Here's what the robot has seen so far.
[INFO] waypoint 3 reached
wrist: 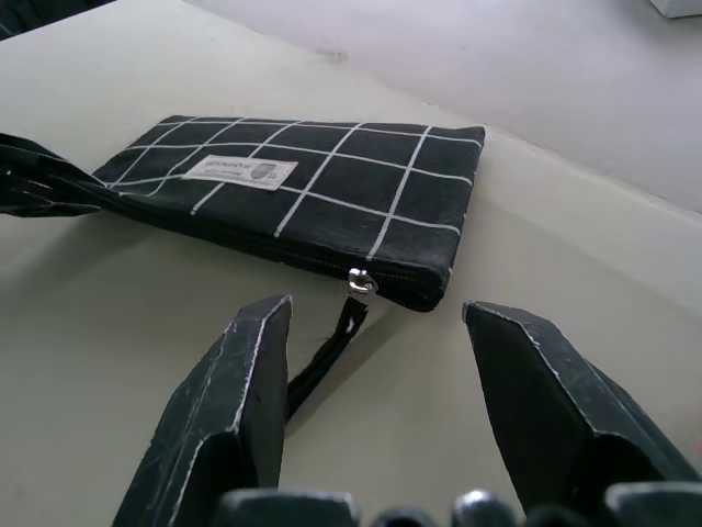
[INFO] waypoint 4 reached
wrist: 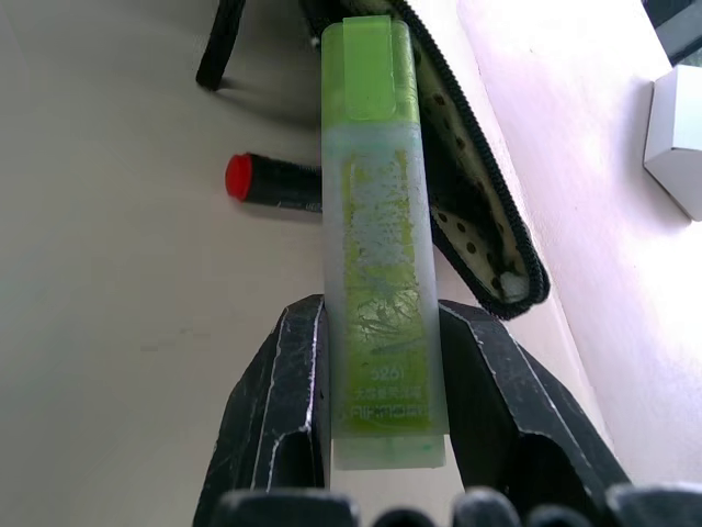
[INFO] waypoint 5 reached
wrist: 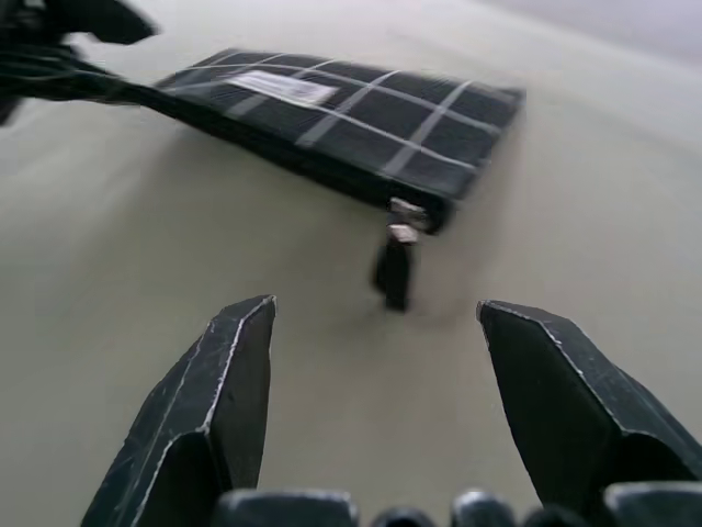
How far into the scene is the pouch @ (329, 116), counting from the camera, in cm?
21.4
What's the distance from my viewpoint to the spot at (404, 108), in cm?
22.2
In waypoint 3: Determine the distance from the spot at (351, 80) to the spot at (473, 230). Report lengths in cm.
16.7
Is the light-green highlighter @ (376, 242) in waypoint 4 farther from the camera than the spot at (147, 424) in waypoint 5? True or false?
true
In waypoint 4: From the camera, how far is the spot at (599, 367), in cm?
25.4
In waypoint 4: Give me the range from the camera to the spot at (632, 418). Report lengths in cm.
25.5
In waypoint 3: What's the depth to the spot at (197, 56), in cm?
37.9
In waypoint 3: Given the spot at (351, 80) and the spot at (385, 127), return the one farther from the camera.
spot at (351, 80)
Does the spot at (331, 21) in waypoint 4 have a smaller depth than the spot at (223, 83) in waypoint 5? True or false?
true
